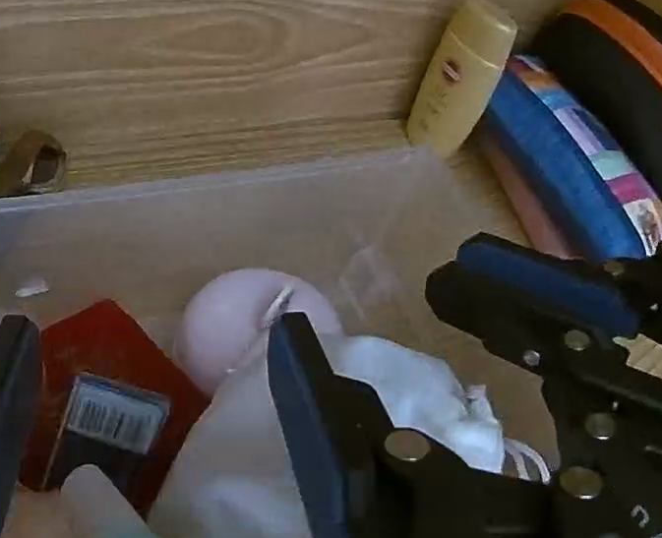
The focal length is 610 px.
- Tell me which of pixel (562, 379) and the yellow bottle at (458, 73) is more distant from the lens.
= yellow bottle at (458, 73)
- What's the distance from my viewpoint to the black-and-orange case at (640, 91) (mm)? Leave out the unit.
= 322
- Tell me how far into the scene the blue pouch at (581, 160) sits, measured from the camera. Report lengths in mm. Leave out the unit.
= 322
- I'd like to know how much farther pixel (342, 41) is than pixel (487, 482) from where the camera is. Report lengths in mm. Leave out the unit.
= 244
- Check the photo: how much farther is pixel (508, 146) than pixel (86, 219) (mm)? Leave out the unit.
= 173
